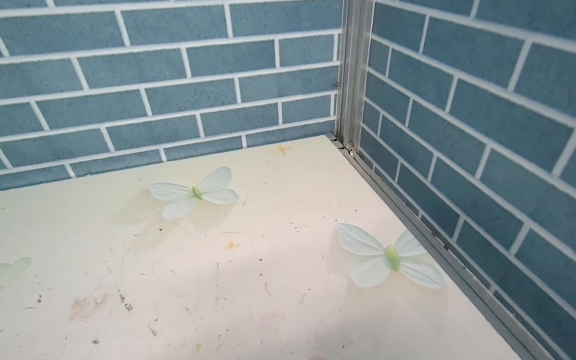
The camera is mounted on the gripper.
**Guess how far point (x=356, y=0) is from the lens.**
Around 0.441 m

**Depth reading at point (x=444, y=139)?**
Around 0.354 m

**Which sits further from the lens, point (x=256, y=165) or point (x=204, y=291)?**
Point (x=256, y=165)

**I want to know how far point (x=256, y=165) is from point (x=356, y=0).**
Around 0.251 m

**If I'm looking through this camera, how far away is point (x=561, y=305)?**
Around 0.239 m

**How much distance separates the camera from point (x=40, y=299)?**
Around 0.266 m

**Distance from point (x=561, y=305) to point (x=444, y=139)?**
Around 0.188 m

**If I'm looking through this camera, how far away is point (x=103, y=124)?**
Around 0.438 m

